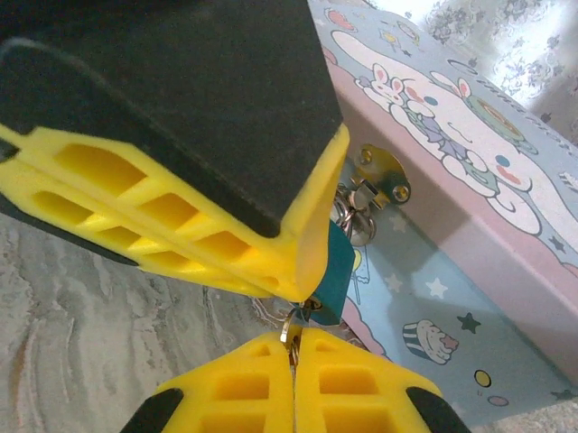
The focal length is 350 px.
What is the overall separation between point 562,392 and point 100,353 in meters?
0.13

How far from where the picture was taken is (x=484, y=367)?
104 mm

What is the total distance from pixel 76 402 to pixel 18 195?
0.07 meters

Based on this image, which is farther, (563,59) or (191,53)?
(563,59)

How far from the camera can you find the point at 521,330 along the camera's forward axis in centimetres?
9.2

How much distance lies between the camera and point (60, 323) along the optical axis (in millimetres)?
107

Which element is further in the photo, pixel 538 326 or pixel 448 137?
pixel 448 137

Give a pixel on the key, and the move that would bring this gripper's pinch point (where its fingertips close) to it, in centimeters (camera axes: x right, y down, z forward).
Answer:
(291, 327), offset (-0.1, -0.8, -0.5)

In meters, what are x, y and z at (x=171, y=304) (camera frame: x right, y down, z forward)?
(-0.042, 0.031, 0.124)

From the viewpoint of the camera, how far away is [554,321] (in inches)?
3.36

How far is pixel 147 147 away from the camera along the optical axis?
0.04 m

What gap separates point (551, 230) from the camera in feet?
0.34

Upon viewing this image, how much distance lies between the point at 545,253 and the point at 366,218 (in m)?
0.05

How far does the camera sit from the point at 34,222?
6.5cm

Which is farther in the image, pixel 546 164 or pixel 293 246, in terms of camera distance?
pixel 546 164

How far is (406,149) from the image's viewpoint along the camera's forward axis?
10.1 cm

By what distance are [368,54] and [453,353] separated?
114 millimetres

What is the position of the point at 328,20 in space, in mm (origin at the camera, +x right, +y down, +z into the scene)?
(16, -84, 149)
